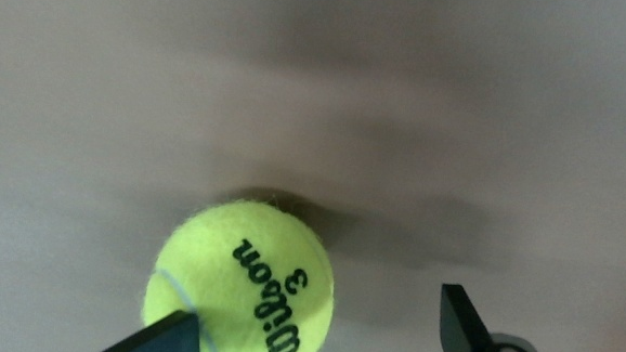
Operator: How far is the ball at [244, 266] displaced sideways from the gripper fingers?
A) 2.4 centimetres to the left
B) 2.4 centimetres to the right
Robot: A
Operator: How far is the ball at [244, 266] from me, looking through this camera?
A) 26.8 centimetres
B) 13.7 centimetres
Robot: B
